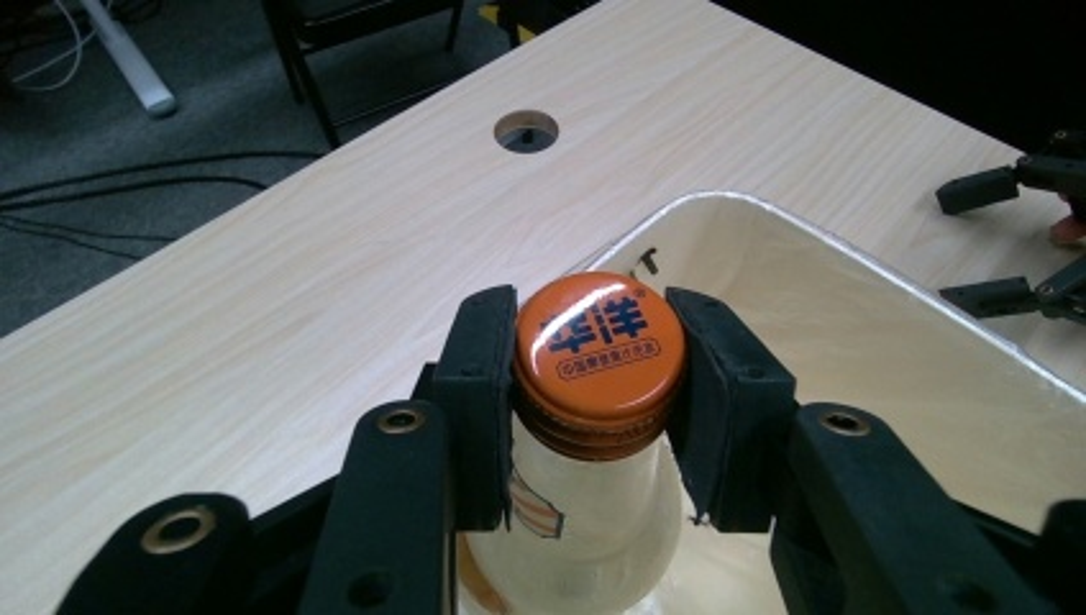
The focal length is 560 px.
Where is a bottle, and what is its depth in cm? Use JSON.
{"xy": [585, 388], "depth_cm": 8.5}
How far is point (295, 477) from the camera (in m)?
0.286
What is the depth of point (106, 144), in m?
1.327
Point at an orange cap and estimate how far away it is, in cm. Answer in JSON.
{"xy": [600, 347], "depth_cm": 9.0}
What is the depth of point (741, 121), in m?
0.429
